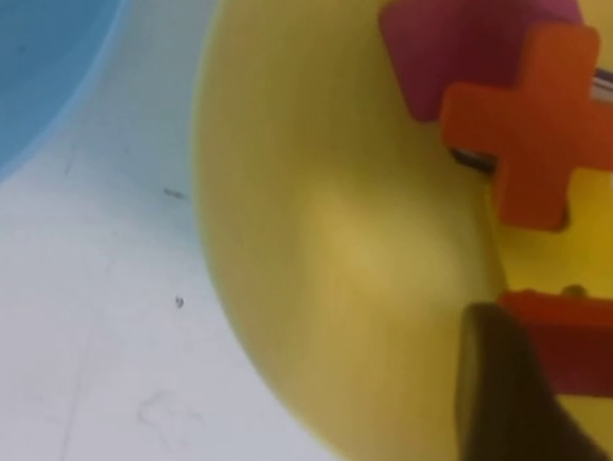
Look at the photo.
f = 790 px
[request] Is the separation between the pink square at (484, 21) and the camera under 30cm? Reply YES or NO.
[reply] YES
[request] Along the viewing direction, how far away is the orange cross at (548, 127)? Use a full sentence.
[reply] From the lens, the orange cross at (548, 127) is about 13.0cm away.
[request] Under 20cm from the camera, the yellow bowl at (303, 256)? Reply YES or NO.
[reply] YES
